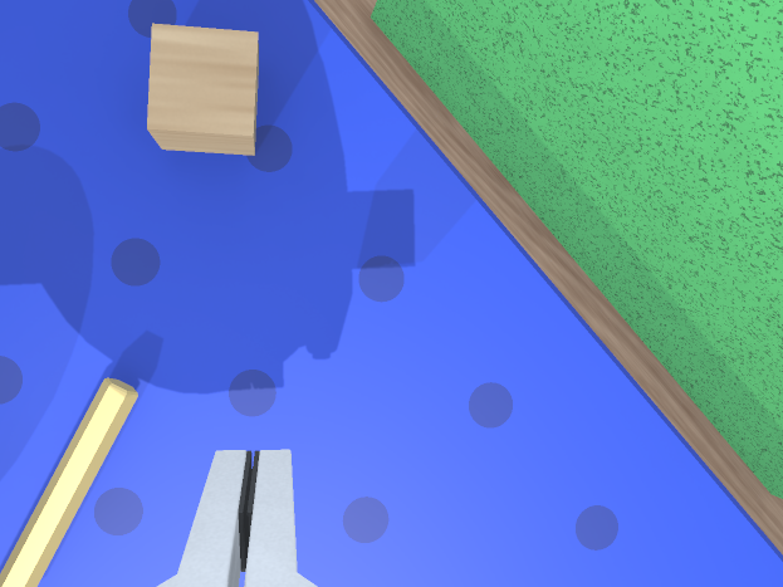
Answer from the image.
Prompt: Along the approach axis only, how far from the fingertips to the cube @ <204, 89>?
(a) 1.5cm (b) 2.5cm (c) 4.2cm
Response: c

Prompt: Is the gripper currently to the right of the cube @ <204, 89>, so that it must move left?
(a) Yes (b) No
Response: a

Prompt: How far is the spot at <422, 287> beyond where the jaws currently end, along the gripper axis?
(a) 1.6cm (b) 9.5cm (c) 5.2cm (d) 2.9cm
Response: c

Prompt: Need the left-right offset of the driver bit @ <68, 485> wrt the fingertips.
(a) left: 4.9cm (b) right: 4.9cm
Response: a

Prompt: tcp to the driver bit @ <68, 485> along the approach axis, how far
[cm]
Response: 2.0cm

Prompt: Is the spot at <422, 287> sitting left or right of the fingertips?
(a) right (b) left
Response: a

